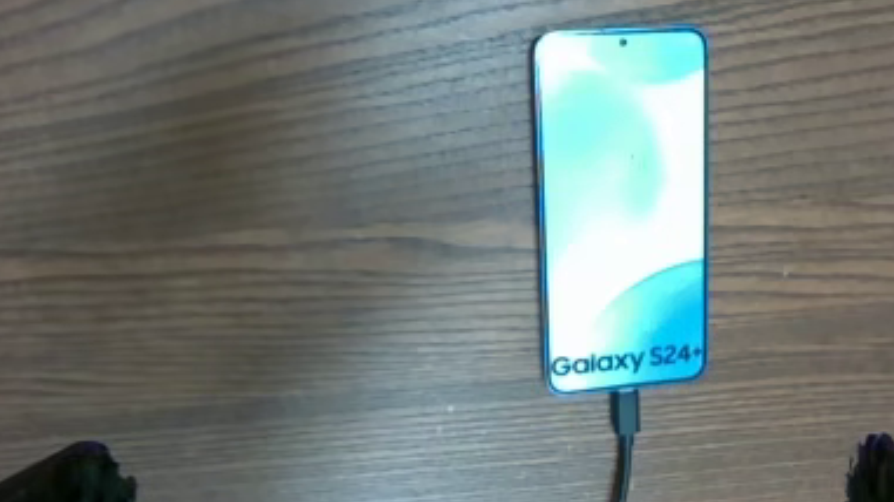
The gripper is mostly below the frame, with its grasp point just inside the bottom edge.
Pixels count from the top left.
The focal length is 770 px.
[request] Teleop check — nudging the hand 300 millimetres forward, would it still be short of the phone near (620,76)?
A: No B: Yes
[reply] A
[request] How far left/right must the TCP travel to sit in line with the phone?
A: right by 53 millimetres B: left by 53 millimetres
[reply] A
